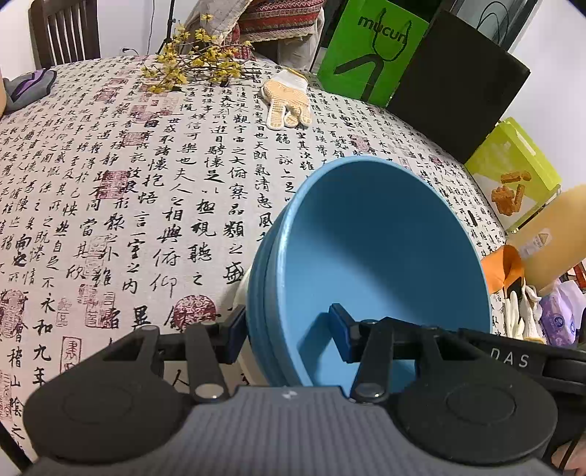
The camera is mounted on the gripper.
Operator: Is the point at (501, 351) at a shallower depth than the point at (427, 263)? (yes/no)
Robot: yes
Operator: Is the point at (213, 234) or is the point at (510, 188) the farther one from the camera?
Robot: point at (510, 188)
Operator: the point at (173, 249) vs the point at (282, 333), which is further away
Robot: point at (173, 249)
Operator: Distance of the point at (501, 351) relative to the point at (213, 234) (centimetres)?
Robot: 28.2
